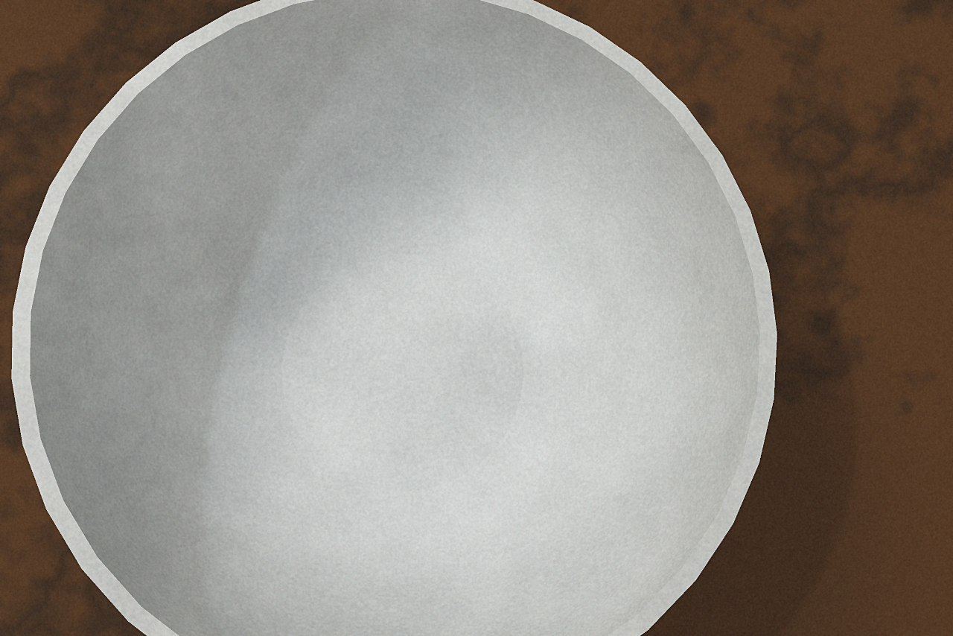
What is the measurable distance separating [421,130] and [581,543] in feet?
0.296

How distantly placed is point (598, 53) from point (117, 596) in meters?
0.126

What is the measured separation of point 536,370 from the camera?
0.243 meters

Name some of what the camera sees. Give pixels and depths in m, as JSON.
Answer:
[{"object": "bowl", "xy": [394, 331], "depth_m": 0.243}]

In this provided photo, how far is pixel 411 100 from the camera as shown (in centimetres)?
23.5

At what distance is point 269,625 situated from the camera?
0.673 feet

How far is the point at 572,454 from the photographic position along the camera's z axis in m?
0.235

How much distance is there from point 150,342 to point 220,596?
5.2 cm

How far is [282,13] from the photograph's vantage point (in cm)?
20.8

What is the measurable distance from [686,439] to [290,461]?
0.081 meters

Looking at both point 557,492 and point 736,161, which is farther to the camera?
point 736,161

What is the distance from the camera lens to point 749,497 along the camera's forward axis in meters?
0.244

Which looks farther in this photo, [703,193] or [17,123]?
[17,123]

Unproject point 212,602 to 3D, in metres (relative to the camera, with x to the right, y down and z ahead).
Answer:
(-0.047, 0.051, 0.203)

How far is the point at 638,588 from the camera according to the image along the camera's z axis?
0.647ft

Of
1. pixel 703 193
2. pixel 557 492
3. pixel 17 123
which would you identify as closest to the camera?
pixel 703 193

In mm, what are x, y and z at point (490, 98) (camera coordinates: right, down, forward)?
(3, -44, 232)

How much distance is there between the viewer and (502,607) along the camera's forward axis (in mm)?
215
